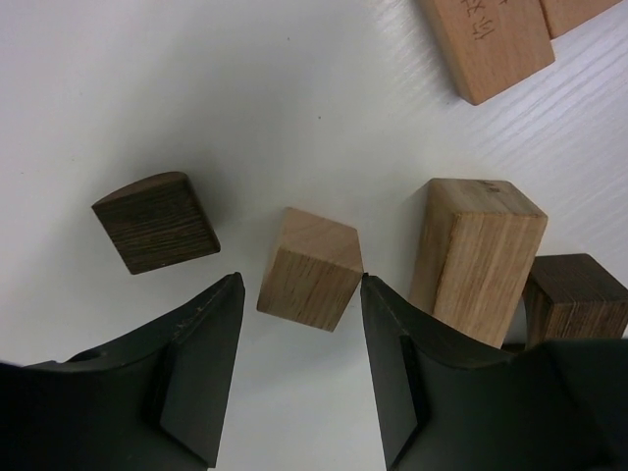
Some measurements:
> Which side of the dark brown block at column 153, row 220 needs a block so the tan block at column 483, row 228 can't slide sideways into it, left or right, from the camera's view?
Right.
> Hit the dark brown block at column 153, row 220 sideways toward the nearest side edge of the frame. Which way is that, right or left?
Left.
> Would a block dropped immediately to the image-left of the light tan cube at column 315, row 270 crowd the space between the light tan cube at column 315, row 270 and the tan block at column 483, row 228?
No.
